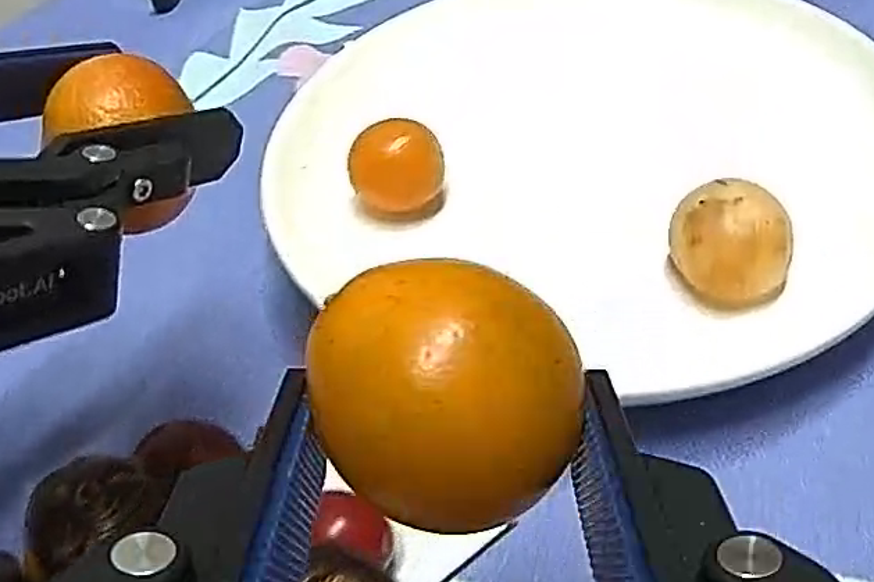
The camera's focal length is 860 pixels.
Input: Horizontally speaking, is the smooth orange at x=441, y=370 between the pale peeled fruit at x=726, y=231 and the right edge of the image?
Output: no
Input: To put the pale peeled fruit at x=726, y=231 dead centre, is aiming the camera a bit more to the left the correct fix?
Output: no
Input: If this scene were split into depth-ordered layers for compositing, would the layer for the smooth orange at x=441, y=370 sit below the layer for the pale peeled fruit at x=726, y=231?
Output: no
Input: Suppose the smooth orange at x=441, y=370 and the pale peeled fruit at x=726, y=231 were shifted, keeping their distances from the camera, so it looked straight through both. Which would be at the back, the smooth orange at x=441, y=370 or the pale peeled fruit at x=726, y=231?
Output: the pale peeled fruit
